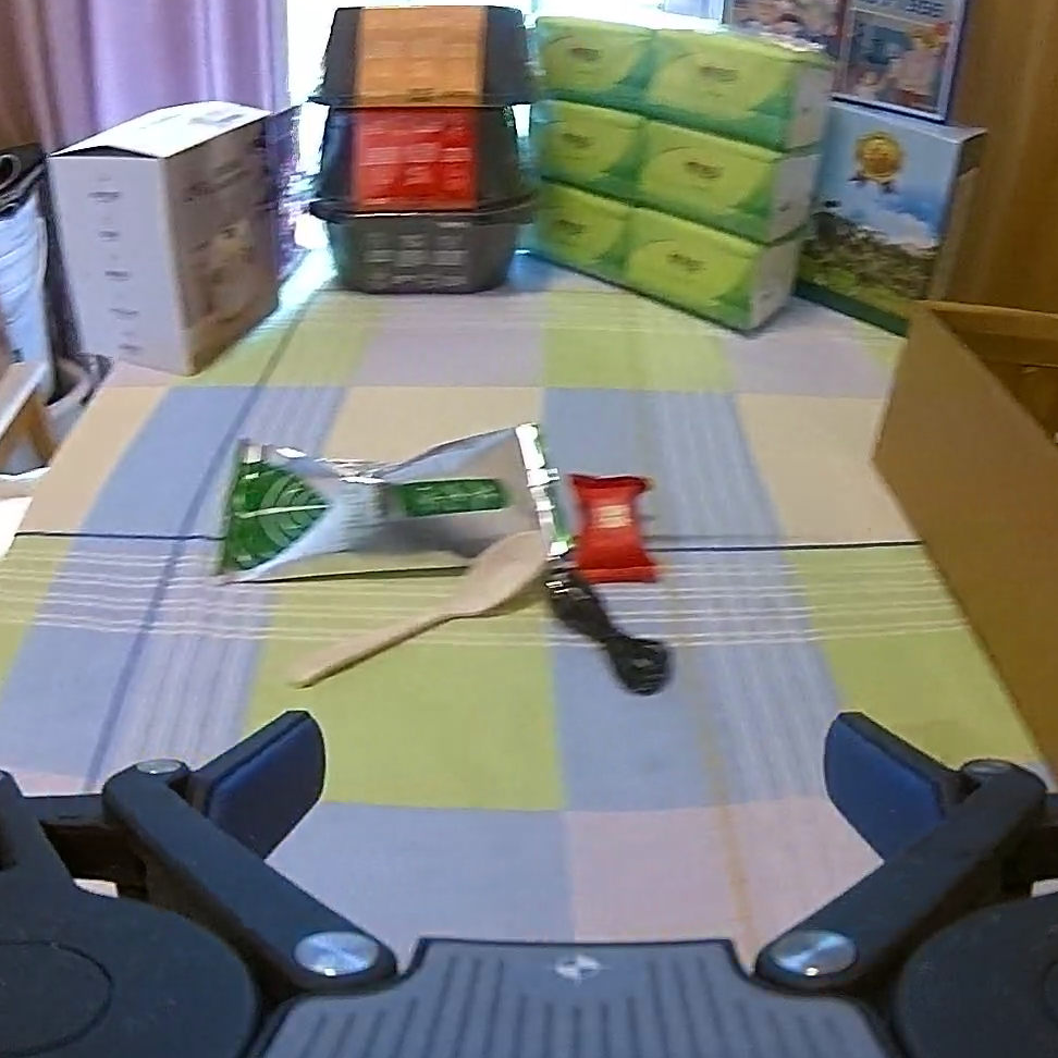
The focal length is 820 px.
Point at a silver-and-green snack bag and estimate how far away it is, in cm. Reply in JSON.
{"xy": [298, 516], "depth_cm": 42.3}
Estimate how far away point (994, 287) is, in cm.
87.3
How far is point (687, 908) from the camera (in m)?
0.298
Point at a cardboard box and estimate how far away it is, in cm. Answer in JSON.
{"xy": [1042, 447], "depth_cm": 35.3}
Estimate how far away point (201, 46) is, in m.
1.237
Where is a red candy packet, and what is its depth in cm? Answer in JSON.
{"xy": [606, 545], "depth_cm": 44.9}
